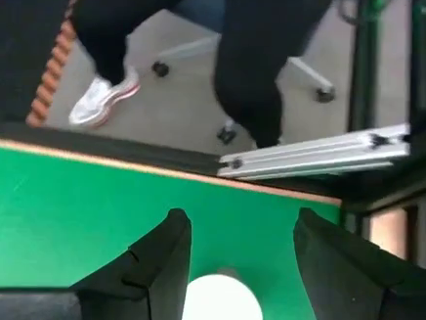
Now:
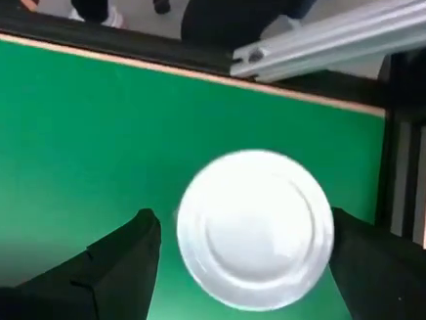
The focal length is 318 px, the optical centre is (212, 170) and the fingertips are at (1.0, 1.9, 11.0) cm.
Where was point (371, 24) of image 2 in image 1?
[308, 155]
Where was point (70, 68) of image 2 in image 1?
[101, 174]
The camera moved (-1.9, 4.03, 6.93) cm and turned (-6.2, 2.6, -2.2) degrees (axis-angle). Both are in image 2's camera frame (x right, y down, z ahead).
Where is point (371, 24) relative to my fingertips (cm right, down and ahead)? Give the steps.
Match in image 1: (308, 155)
Lens distortion: small
With the camera's turn undone = (308, 155) rotated by (6.2, -2.6, 2.2) degrees = (295, 124)
Disparity in y = 124 - 24 = 100 px
Pixels from centre = 124 - 170 = -46 px
Depth = (focal length * move down - pixels from centre * move ahead) / disparity = (318 * 4.03 - (-46) * 6.93) / 100 = (1281.54 - (-318.78)) / 100 = 1600.32 / 100 = 16.0 cm
Right of the camera = (x - centre x) * depth / focal length = (371 - 212) * 16.0 / 318 = 8.0 cm
Down from the camera = (y - centre y) * depth / focal length = (24 - 170) * 16.0 / 318 = -7.3 cm
From the fingertips = (right, down, depth) - fingertips = (8.0, -7.3, 16.0) - (1.0, 1.9, 11.0) = (7.0, -9.2, 5.0) cm
If I closed now, would that point be between the fingertips? no
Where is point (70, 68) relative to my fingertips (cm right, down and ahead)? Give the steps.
Match in image 1: (101, 174)
Lens distortion: small
With the camera's turn undone = (101, 174) rotated by (6.2, -2.6, 2.2) degrees = (84, 135)
Disparity in y = 135 - 68 = 67 px
Pixels from centre = 135 - 170 = -35 px
Depth = (focal length * move down - pixels from centre * move ahead) / disparity = (318 * 4.03 - (-35) * 6.93) / 67 = (1281.54 - (-242.55)) / 67 = 1524.09 / 67 = 22.7 cm
Right of the camera = (x - centre x) * depth / focal length = (70 - 212) * 22.7 / 318 = -10.1 cm
Down from the camera = (y - centre y) * depth / focal length = (68 - 170) * 22.7 / 318 = -7.3 cm
From the fingertips = (right, down, depth) - fingertips = (-10.1, -7.3, 22.7) - (1.0, 1.9, 11.0) = (-11.1, -9.2, 11.7) cm
If I closed now, would that point be between the fingertips? no
